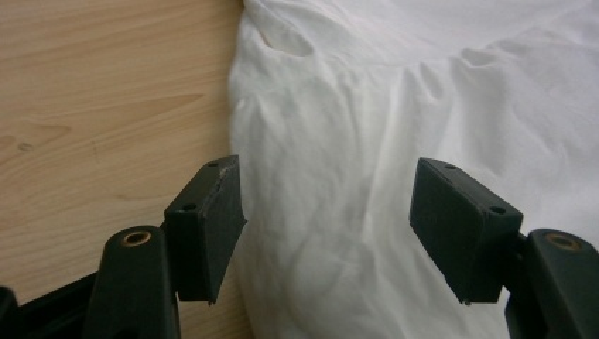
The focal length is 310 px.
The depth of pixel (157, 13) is 22 centimetres.
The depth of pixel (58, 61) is 19 centimetres.
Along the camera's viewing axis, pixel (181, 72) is 19 centimetres out.
